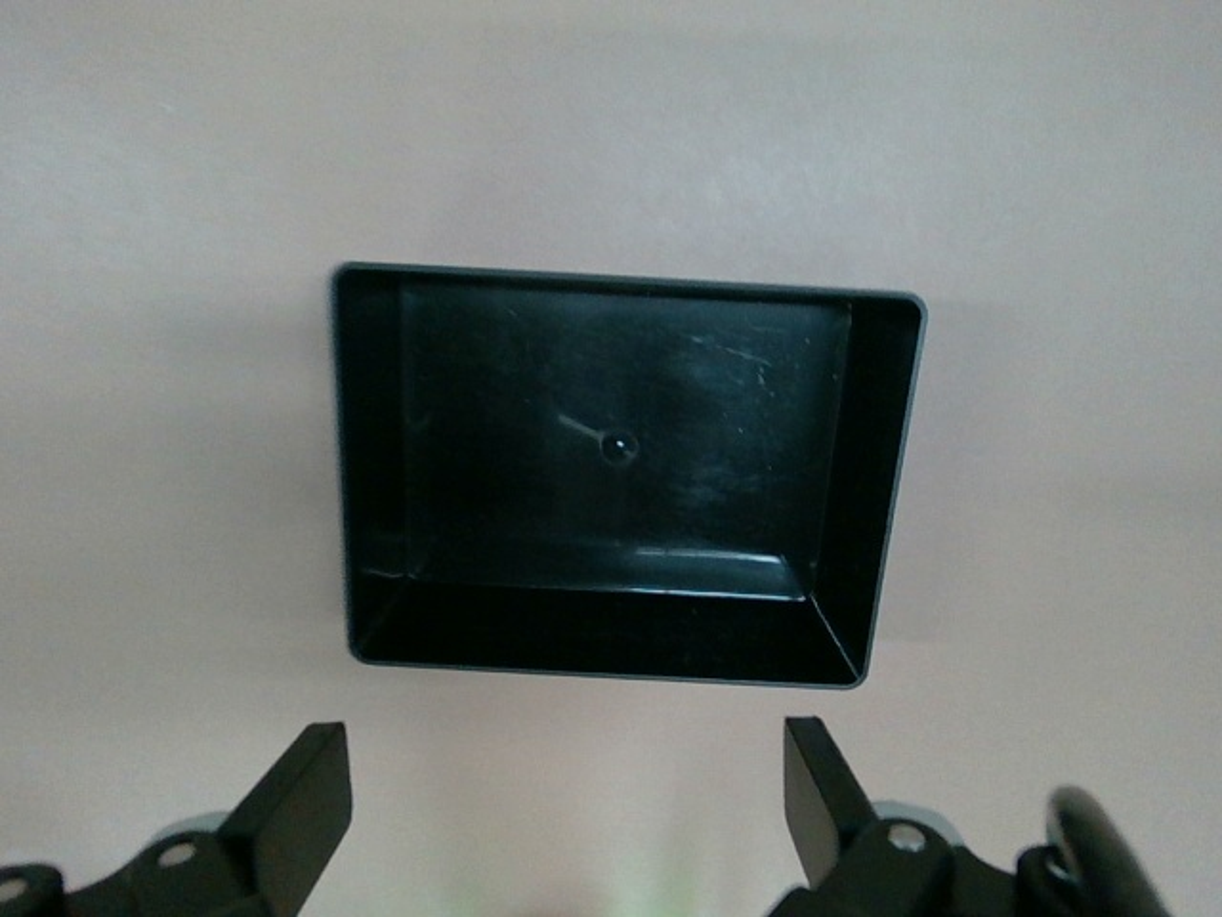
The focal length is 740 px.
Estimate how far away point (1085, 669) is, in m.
0.561
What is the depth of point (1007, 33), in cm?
44.7
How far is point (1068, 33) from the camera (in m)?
0.447
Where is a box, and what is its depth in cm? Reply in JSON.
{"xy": [613, 476], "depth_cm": 52.8}
